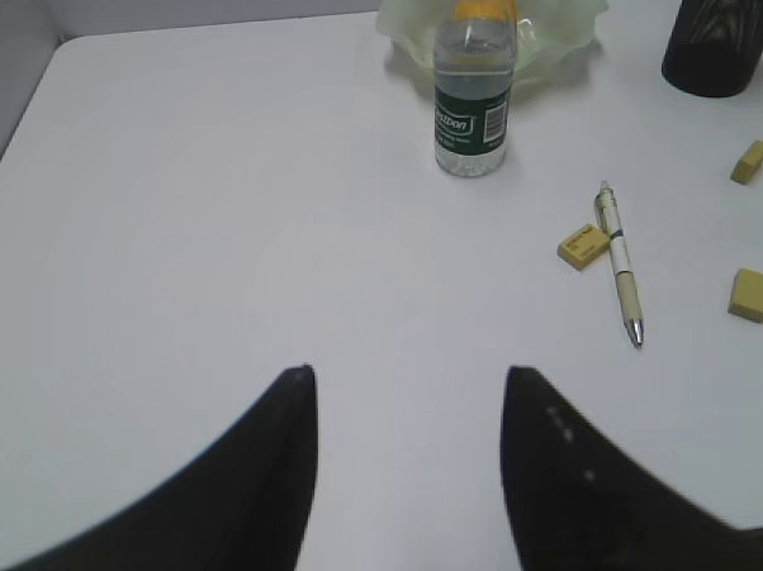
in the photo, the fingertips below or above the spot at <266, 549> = above
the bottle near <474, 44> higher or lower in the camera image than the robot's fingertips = higher
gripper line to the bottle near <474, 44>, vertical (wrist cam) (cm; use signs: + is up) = 4.7
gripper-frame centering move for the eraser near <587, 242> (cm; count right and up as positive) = [13.2, -8.4]
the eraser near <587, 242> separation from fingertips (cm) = 35.0
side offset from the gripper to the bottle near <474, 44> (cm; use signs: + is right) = 5.1
